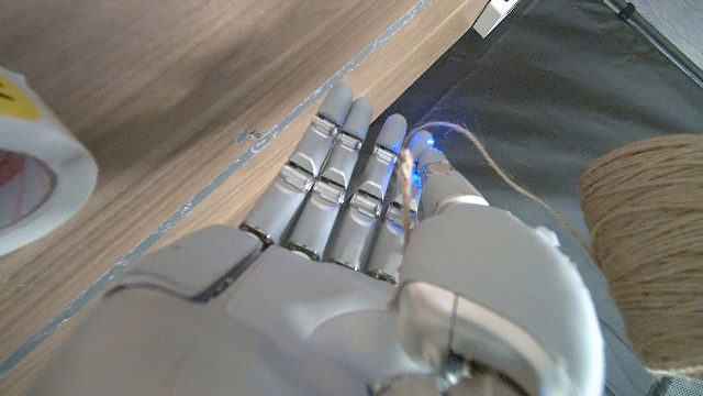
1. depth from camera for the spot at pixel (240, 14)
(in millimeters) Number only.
133
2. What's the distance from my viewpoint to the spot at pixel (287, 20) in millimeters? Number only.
161
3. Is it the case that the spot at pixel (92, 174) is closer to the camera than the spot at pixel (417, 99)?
Yes.
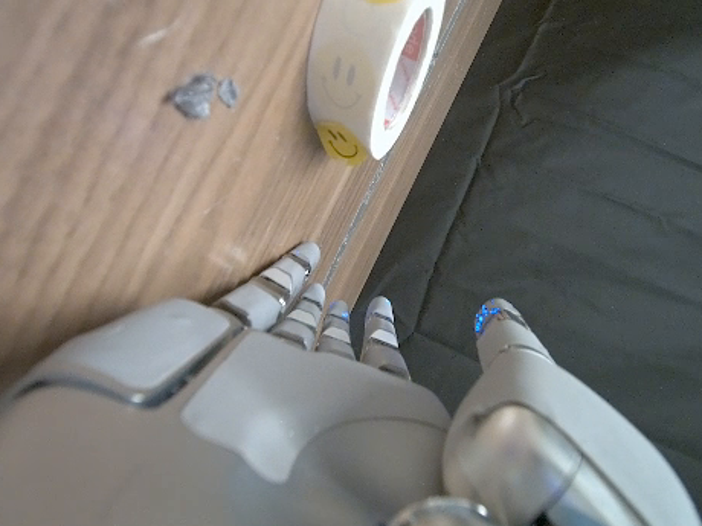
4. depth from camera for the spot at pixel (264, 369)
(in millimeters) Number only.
68
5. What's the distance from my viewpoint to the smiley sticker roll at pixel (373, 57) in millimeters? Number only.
113
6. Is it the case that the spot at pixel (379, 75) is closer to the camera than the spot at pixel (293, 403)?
No.
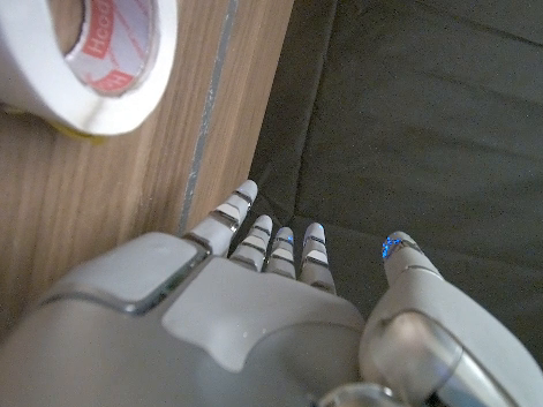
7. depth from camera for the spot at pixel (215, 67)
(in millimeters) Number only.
228
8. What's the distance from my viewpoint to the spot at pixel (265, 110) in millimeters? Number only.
482
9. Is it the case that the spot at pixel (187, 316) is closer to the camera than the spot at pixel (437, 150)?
Yes.
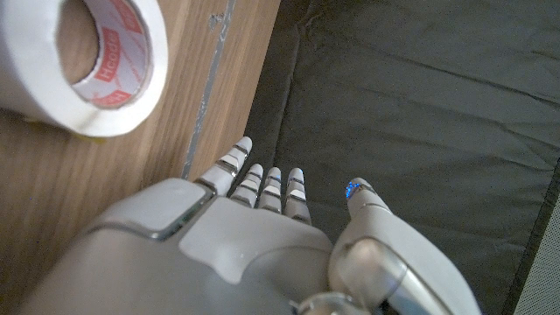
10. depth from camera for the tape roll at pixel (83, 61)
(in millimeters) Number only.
95
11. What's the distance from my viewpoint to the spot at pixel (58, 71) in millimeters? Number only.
62
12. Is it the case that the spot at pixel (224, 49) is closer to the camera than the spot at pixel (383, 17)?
Yes.
